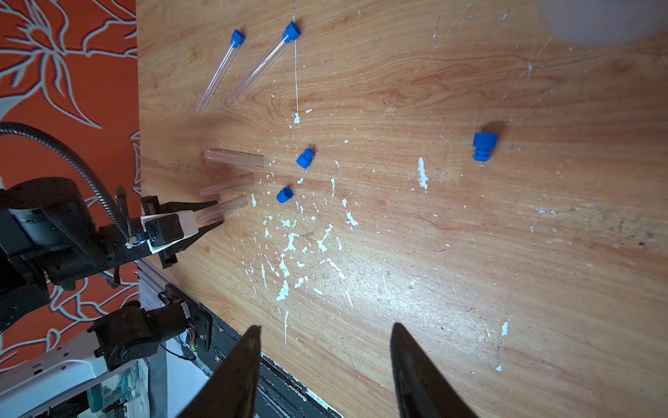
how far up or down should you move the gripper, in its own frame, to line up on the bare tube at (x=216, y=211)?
down by 0.107 metres
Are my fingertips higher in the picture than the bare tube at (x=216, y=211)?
no
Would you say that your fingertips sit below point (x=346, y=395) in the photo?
no
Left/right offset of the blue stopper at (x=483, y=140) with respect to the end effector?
right by 0.123 metres
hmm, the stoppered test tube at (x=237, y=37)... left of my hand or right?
left
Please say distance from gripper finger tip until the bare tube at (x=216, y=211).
about 0.373 metres
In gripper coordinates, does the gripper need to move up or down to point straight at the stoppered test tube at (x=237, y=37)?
up
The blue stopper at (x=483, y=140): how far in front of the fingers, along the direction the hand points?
about 0.125 metres
